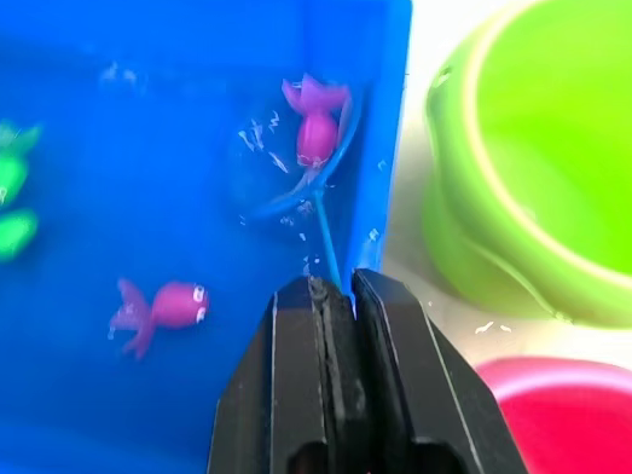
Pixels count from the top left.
I'm trying to tell which is farther from the camera, the surface at column 393, row 406 or the pink fish at pixel column 314, row 132.

the pink fish at pixel column 314, row 132

Check if the surface at column 168, row 116 is closer to camera than the surface at column 422, row 318. Yes or no?

no

Estimate the true distance between the surface at column 168, row 116 and the surface at column 422, row 318.

about 18.0 cm

Find the distance between the surface at column 167, row 307 and the camera.

about 18.1 cm

how far away is the surface at column 548, row 385 from the camera in this shot

about 12.3 cm

